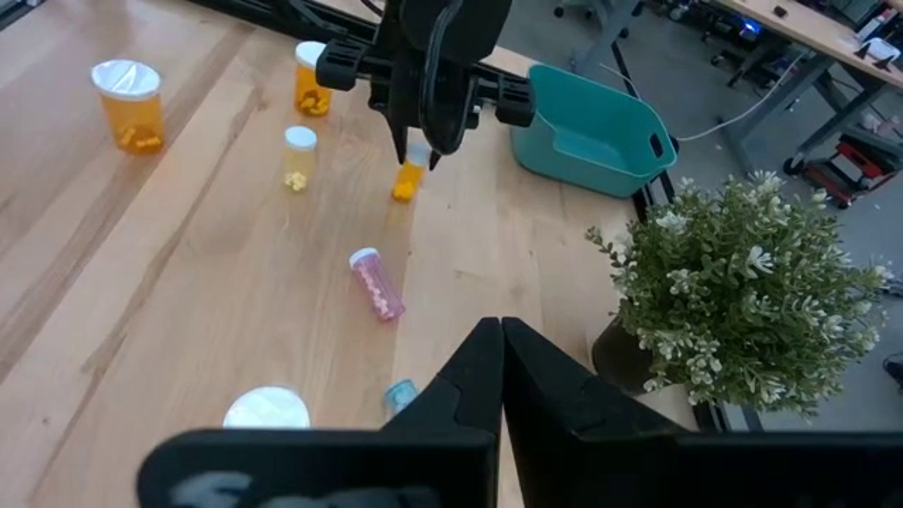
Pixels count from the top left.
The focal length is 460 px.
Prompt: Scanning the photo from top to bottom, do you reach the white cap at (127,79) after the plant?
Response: no

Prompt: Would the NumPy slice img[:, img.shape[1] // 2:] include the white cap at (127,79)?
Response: no

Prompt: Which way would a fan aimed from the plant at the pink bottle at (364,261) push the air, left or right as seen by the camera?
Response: left

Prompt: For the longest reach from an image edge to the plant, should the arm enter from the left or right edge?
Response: left

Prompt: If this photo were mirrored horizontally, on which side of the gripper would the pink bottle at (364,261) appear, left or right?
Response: right

